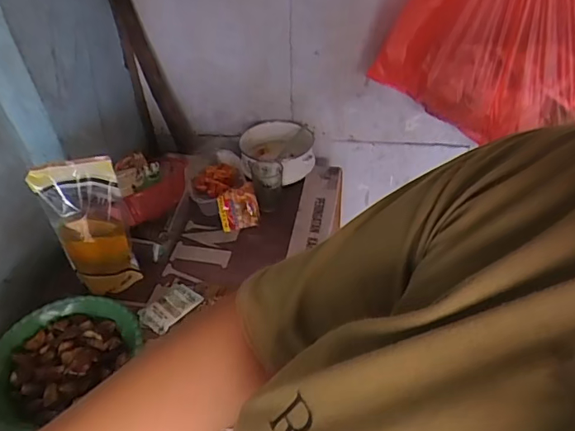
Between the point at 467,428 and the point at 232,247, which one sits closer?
the point at 467,428

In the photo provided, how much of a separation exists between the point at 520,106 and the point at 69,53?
0.830 metres

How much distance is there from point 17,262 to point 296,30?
68.2 cm

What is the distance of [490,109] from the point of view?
891 mm

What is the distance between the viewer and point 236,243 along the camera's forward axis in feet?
3.043

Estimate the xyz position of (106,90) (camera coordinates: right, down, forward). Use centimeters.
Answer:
(-39.3, -27.2, 103.2)

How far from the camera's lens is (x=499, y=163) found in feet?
0.724

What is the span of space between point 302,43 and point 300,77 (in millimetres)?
66

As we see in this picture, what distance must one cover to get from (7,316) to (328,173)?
2.287 feet

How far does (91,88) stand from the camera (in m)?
0.973

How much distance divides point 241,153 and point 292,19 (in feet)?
0.999

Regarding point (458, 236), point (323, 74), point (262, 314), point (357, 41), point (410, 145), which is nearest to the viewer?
point (458, 236)

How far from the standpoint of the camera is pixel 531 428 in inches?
6.40

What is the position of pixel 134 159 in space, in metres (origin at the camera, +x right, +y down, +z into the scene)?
(-0.318, -0.115, 0.984)

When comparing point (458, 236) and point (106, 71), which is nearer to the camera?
point (458, 236)

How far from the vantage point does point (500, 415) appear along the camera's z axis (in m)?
0.169

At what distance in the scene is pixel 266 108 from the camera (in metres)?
1.142

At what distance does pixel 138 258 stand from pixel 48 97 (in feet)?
1.086

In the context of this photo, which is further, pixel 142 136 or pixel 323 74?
pixel 142 136

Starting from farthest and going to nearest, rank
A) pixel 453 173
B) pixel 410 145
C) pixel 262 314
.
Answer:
pixel 410 145 → pixel 262 314 → pixel 453 173

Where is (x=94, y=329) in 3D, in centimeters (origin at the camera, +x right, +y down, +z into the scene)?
(-29.2, 17.2, 71.6)

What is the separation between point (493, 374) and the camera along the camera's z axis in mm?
174

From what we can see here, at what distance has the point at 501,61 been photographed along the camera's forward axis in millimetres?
852
